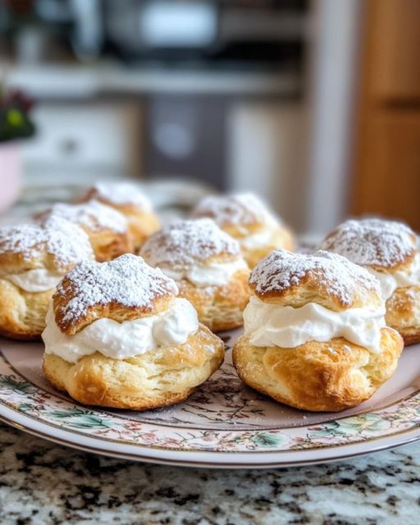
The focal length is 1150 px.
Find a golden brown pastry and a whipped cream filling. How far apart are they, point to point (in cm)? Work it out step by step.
Golden brown pastry: at (126, 337), depth ≈ 45.1 cm
Whipped cream filling: at (123, 334), depth ≈ 45.1 cm
Offset in the image plane ≈ 0.2 cm
Depth offset = 45.1 - 45.1 = 0.0 cm
Total distance = √(offset in the image plane² + depth offset²) = √(0.2² + 0.0²) = 0.2 cm
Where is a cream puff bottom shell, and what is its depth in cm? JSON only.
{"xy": [138, 375], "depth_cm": 45.0}
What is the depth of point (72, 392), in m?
0.448
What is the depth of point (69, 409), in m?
0.443
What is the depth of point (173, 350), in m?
0.459
